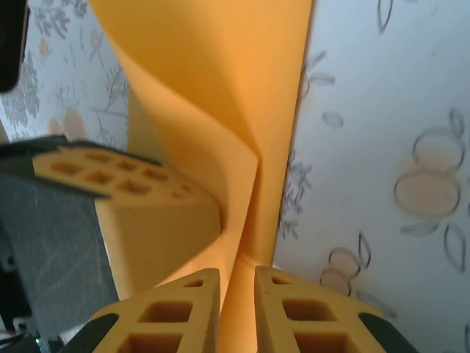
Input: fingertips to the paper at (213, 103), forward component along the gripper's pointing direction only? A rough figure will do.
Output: 37 mm
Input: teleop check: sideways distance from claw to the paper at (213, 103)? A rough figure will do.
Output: Left: 9 mm
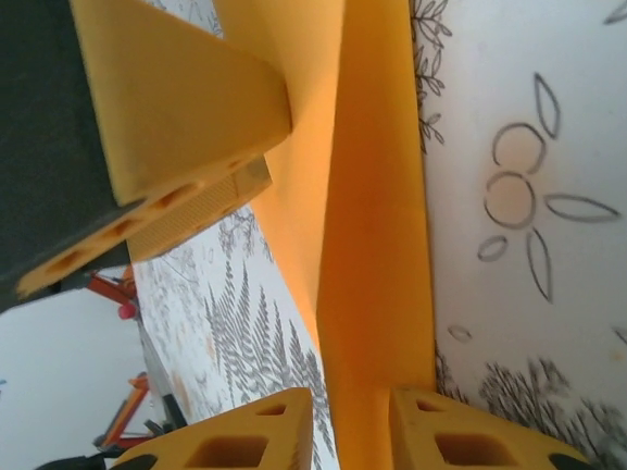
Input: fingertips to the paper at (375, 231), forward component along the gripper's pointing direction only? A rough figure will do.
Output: 13 mm
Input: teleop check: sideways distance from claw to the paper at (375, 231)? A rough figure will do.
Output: Right: 5 mm
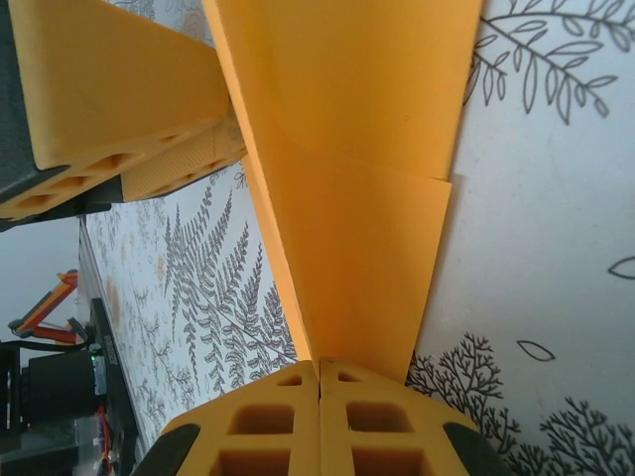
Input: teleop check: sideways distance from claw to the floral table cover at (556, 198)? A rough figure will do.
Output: Right: 36 mm
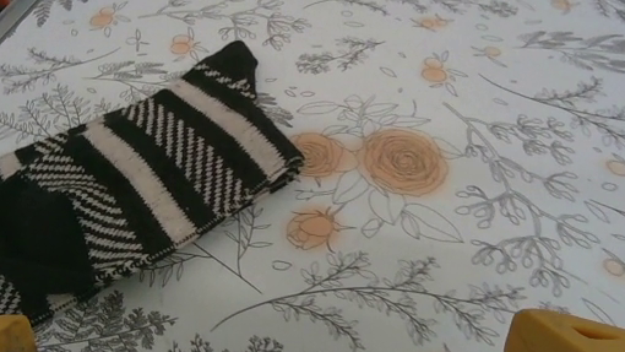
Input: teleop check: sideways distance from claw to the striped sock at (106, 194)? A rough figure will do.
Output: Left: 66 mm
